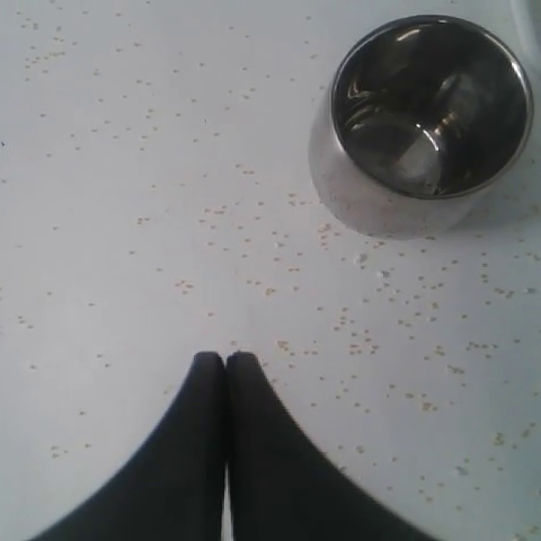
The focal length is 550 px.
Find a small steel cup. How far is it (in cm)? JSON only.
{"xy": [423, 121], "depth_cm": 25.6}
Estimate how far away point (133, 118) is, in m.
0.282
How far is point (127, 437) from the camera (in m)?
0.259
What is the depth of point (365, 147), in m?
0.263
